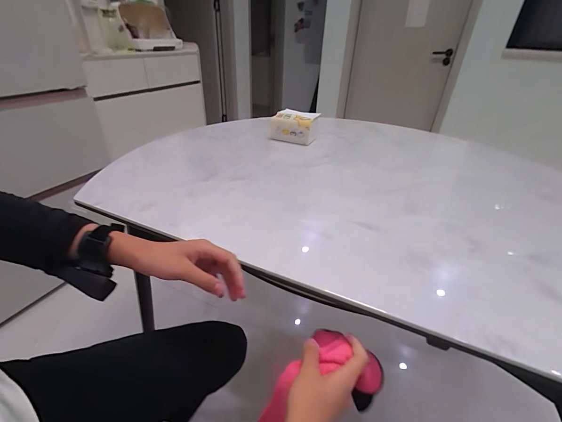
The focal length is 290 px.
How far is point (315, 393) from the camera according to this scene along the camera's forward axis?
323 millimetres

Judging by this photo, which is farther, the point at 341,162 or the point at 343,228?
the point at 341,162

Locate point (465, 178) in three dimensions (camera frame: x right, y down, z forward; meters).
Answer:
(0.501, -0.087, 0.776)

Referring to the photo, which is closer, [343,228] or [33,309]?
[343,228]

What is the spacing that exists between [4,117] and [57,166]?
0.278m

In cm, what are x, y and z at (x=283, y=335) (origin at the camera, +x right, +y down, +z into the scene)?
(1.1, 54.1, 124.2)

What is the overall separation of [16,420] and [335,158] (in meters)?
0.819

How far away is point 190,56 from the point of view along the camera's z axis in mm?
1909

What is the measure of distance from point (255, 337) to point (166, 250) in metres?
1.003

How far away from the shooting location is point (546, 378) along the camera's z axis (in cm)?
32.4

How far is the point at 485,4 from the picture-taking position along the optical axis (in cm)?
203.5

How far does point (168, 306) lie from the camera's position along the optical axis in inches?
51.64

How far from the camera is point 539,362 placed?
12.88 inches

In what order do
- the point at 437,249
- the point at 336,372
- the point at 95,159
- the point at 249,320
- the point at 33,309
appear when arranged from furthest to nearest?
the point at 95,159
the point at 249,320
the point at 33,309
the point at 437,249
the point at 336,372

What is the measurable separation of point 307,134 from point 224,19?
6.995 feet

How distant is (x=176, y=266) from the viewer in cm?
37.3

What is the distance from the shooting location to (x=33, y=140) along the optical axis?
4.479 ft

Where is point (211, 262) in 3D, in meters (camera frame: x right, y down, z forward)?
(-0.101, 0.074, 0.413)

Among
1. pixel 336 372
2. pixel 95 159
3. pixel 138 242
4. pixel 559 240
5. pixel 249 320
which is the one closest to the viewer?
pixel 336 372

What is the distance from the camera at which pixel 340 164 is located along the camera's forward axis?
81.0cm

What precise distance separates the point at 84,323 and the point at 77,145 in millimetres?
924

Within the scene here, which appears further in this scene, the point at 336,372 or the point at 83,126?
the point at 83,126

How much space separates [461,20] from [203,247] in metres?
2.764
